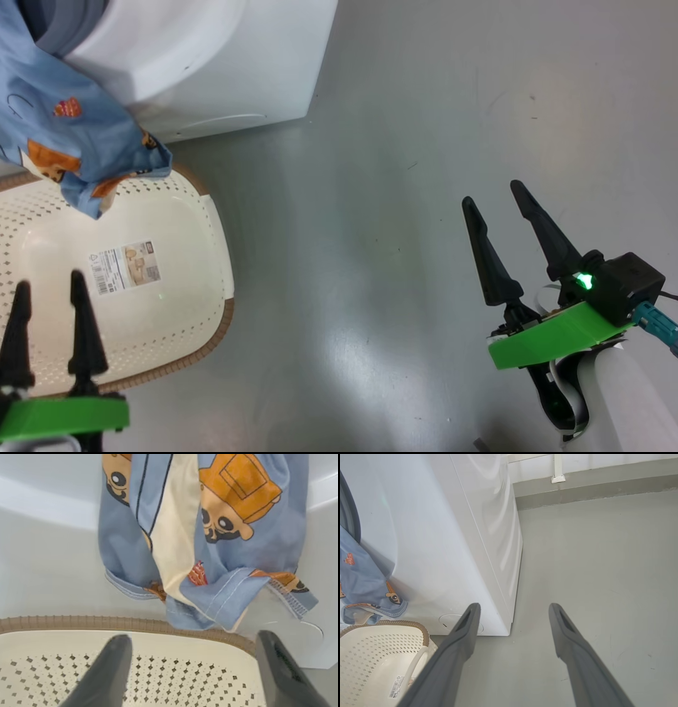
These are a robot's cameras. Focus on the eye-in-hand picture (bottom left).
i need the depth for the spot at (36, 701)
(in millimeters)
around 332 mm
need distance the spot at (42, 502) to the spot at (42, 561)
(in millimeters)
around 50 mm
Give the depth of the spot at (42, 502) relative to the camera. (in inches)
around 8.6 in
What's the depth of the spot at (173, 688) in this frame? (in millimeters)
around 341 mm
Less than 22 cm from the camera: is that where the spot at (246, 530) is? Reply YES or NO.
YES
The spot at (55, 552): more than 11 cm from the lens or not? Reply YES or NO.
YES
